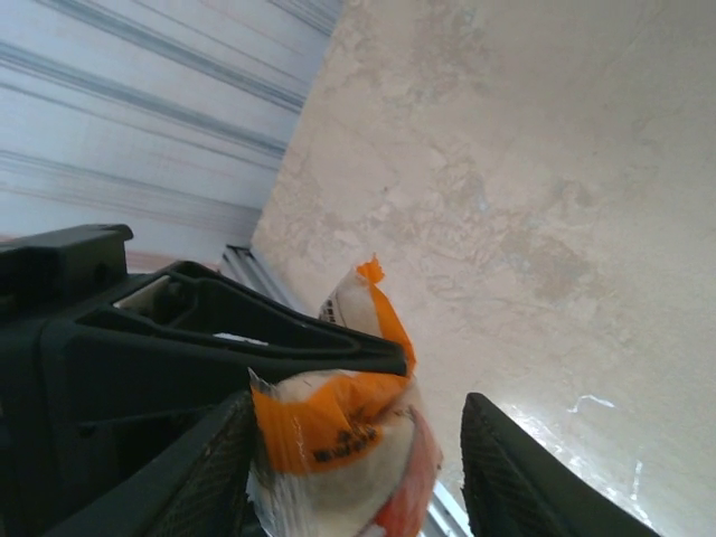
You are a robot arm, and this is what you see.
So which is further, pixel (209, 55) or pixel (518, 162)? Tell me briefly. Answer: Pixel (209, 55) sits farther back.
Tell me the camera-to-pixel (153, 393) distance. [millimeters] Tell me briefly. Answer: About 97 millimetres from the camera.
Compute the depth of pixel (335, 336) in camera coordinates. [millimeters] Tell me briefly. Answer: It's roughly 124 millimetres from the lens.
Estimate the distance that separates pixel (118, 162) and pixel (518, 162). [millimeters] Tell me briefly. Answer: 500 millimetres or so.
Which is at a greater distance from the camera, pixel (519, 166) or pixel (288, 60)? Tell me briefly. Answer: The more distant is pixel (288, 60).
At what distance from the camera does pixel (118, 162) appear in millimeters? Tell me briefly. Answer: Maybe 576 millimetres.
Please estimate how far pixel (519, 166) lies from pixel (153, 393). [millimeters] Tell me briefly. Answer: Looks like 322 millimetres.
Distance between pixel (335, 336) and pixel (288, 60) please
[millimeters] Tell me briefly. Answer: Approximately 594 millimetres.
